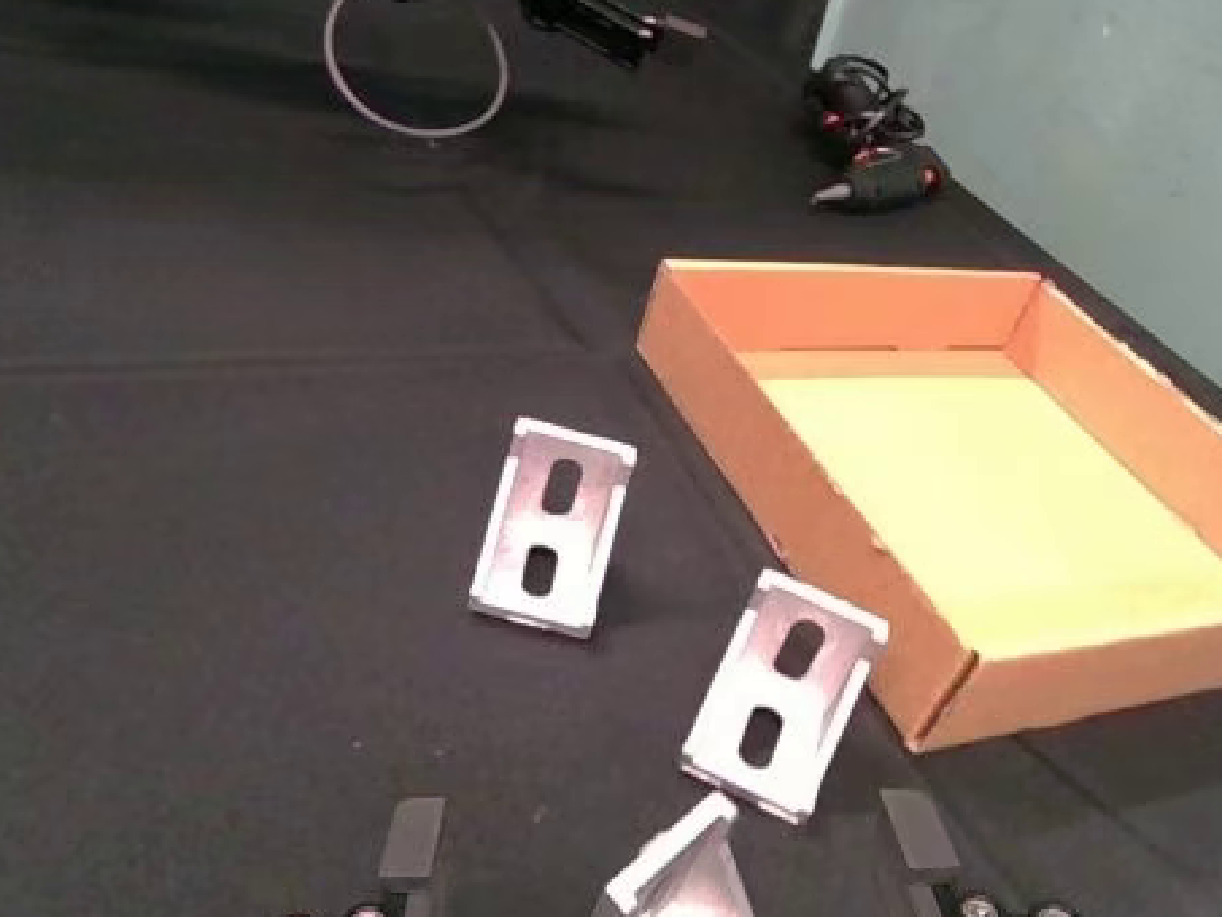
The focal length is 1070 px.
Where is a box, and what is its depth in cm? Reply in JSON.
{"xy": [994, 484], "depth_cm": 41.8}
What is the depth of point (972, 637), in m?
0.343
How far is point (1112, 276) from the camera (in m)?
0.911
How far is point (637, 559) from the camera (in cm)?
33.0
